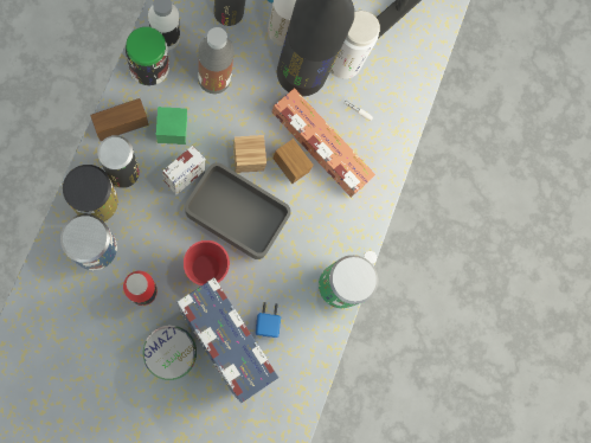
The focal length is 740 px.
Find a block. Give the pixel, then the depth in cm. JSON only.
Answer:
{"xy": [293, 161], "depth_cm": 120.5}

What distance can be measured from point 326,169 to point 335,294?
240mm

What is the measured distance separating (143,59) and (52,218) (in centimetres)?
30.1

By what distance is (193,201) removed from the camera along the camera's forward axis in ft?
3.993

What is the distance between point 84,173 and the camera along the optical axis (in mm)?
1094

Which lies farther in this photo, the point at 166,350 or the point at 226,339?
the point at 166,350

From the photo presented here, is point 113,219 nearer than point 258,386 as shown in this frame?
No

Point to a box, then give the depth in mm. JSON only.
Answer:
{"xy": [226, 340], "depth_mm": 979}

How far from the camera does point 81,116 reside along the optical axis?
2031 millimetres

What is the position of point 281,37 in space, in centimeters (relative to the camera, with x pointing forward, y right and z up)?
(125.9, -2.5, 31.6)

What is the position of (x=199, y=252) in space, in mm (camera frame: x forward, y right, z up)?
(1181, -155, -51)

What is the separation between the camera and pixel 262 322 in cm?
117.7

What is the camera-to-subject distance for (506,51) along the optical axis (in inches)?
87.96

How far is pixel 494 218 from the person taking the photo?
7.005ft

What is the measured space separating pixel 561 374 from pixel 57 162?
1.495 m

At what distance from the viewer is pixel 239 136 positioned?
120.0 cm

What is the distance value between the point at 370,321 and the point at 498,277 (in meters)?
0.381

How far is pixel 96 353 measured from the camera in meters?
1.156
